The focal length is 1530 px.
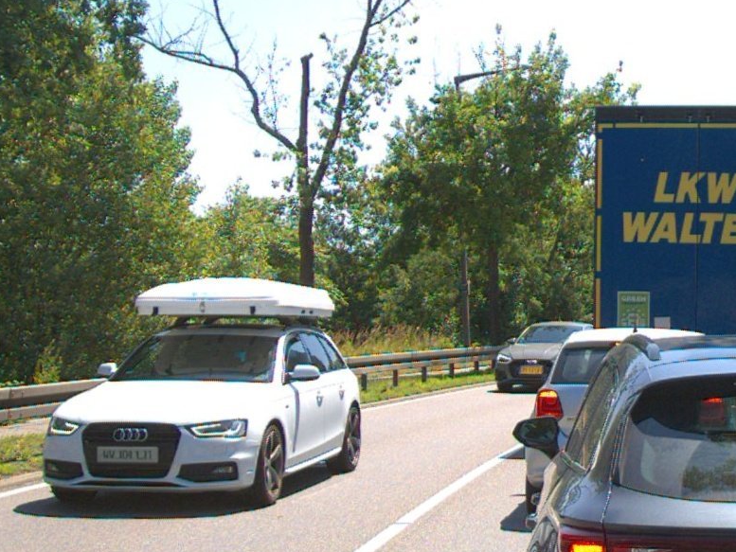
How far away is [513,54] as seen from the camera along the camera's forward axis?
41.0 m

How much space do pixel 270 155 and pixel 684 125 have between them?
10921 mm

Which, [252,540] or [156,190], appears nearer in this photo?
[252,540]

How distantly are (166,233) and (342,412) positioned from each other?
16124mm

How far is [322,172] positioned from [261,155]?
129cm

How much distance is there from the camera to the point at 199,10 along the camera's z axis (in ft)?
88.6

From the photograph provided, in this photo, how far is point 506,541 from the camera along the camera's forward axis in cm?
1070

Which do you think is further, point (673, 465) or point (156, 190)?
point (156, 190)

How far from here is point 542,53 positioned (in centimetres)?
3927

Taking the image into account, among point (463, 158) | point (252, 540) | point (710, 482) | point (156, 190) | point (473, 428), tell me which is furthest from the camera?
point (463, 158)

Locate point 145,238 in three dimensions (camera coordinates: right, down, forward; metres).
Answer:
(-4.29, -0.69, 30.83)

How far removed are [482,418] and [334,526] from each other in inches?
460

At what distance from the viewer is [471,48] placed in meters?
40.5

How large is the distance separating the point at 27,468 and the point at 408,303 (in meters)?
40.6

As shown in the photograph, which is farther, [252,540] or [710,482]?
[252,540]

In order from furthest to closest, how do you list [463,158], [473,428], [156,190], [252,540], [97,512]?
1. [463,158]
2. [156,190]
3. [473,428]
4. [97,512]
5. [252,540]

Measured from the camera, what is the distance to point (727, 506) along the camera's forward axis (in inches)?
152

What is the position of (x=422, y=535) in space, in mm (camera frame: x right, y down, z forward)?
(384, 1755, 10863)

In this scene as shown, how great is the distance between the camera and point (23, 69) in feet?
57.3

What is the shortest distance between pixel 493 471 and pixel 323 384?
213 centimetres

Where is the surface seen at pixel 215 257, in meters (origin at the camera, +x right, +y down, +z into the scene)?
(-3.56, -0.41, 37.03)

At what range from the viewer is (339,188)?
2826 cm

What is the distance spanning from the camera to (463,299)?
178 feet
